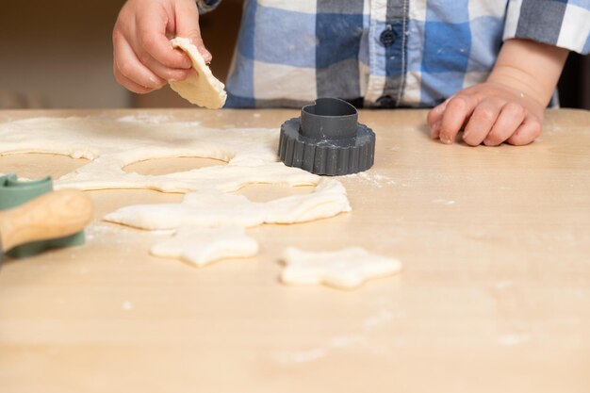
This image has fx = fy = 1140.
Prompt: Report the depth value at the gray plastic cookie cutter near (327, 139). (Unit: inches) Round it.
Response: Approximately 30 in.

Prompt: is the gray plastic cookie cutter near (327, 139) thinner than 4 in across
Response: yes

